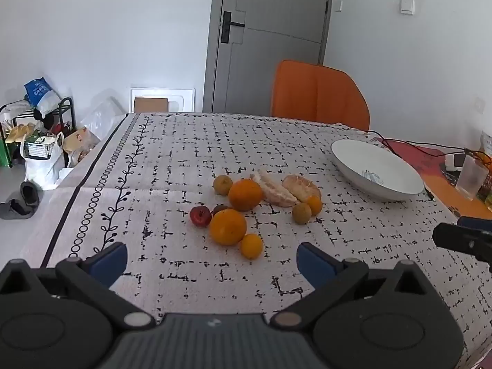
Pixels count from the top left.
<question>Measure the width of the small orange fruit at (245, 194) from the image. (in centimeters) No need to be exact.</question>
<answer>4 cm or so.</answer>
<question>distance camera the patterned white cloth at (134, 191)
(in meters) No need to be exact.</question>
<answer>About 0.33 m.</answer>
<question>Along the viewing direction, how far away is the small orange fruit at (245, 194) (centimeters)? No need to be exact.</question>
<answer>31 cm.</answer>
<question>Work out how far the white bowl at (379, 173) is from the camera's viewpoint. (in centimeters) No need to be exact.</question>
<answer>45 cm.</answer>
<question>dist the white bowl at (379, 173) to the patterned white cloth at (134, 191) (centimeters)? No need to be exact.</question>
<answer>About 47 cm.</answer>
